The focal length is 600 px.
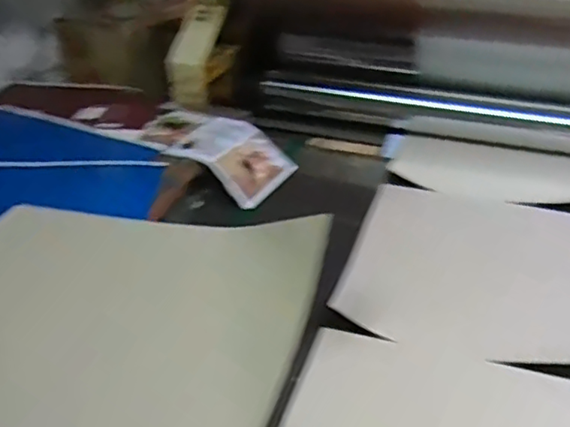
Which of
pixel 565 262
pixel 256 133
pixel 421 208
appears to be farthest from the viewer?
pixel 256 133

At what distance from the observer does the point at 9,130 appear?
1.396m

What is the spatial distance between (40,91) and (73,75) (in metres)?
0.136

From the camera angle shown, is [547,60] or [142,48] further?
[142,48]

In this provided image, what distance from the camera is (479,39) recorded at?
1.256 metres

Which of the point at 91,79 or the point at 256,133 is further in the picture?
the point at 91,79

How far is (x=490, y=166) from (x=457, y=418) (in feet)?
2.290

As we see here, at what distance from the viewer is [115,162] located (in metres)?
1.192

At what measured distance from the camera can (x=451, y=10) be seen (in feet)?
3.909

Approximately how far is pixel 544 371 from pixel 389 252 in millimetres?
324

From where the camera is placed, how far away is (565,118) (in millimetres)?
1307

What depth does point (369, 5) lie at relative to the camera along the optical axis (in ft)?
5.012

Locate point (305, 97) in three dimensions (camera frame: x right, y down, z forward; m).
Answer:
(0.051, -0.287, 1.496)

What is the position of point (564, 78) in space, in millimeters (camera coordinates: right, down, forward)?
(595, -289, 1250)

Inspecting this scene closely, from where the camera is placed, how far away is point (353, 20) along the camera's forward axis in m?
1.543

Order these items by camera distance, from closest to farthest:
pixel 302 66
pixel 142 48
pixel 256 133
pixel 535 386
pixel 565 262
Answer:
pixel 535 386
pixel 565 262
pixel 256 133
pixel 302 66
pixel 142 48

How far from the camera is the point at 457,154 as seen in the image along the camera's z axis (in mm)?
1335

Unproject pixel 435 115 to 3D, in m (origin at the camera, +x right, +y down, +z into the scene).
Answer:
(0.352, -0.229, 1.397)

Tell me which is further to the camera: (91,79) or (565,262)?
(91,79)

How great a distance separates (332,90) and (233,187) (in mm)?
469

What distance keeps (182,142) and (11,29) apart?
1.959 feet

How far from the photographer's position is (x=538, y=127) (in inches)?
52.48

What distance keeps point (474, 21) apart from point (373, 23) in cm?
37.8
